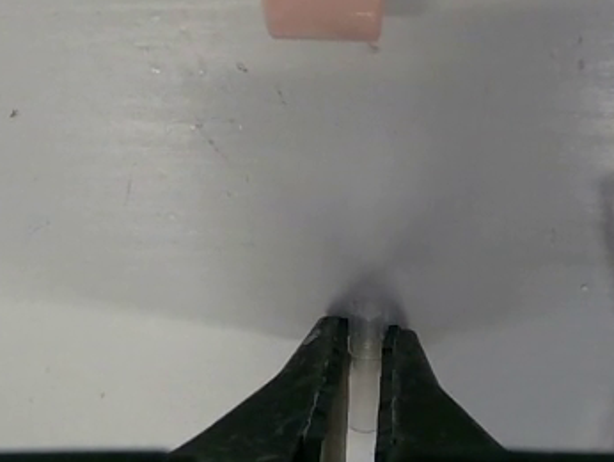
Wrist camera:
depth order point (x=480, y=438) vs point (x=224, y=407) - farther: point (x=224, y=407)
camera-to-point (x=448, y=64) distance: 4.5 in
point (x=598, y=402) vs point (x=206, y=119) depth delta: 1.0 in
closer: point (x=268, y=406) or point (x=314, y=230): point (x=268, y=406)
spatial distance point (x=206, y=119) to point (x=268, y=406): 2.1 in
